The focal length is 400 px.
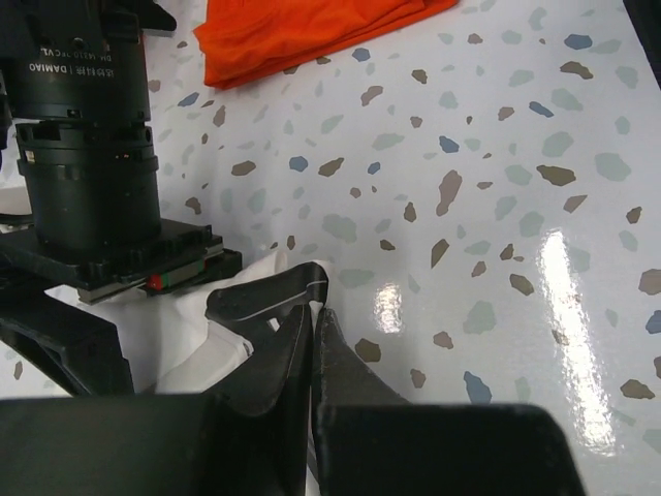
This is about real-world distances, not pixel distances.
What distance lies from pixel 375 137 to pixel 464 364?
157mm

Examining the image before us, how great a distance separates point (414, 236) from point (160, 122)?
253 mm

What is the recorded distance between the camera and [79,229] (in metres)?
0.18

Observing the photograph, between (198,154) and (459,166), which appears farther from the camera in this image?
(198,154)

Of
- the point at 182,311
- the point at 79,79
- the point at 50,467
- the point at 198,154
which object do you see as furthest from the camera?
the point at 198,154

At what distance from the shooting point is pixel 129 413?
0.107 feet

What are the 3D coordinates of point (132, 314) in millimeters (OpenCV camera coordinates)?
(-121, 38, 237)

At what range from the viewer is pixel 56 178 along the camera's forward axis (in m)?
0.17

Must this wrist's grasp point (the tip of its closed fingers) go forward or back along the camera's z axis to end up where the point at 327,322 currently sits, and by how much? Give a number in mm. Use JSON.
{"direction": "back", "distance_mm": 24}

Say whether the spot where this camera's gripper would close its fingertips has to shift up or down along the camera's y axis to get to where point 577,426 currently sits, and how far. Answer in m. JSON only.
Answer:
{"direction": "down", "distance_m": 0.057}

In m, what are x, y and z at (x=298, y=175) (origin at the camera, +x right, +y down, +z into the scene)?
(-0.027, -0.054, 0.285)

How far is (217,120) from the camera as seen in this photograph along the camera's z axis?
33.0 centimetres

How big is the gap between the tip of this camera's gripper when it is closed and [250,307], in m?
0.05

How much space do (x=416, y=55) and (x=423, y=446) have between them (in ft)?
1.00

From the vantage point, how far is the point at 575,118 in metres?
0.23

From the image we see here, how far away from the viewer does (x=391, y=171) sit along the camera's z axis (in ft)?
0.86

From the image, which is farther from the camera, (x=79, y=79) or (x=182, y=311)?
(x=182, y=311)

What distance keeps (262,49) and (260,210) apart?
0.13m

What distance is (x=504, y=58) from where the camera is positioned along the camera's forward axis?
0.866 ft

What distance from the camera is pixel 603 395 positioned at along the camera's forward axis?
0.18 m

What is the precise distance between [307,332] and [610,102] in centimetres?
23.1

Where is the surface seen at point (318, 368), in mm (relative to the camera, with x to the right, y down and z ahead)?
(-4, 26, 90)

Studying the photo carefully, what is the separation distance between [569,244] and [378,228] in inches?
4.17

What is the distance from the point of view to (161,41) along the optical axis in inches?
15.46

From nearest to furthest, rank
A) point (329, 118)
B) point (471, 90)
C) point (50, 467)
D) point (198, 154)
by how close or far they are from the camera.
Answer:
1. point (50, 467)
2. point (471, 90)
3. point (329, 118)
4. point (198, 154)

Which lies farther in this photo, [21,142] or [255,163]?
[255,163]

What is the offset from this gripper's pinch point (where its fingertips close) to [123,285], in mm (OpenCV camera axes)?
(-88, -9, 31)
